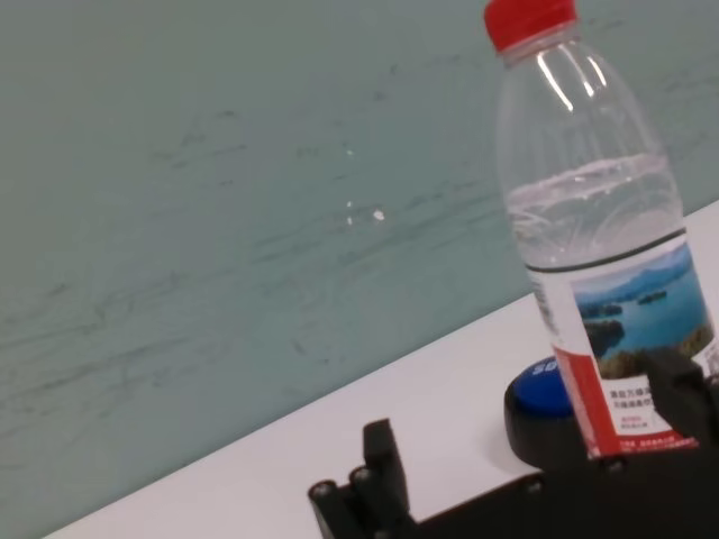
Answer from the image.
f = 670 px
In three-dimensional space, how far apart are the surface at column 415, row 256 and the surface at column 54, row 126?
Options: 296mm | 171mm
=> 296mm
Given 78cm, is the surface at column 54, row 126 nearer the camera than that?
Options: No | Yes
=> Yes
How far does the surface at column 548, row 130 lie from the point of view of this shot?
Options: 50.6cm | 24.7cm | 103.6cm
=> 24.7cm
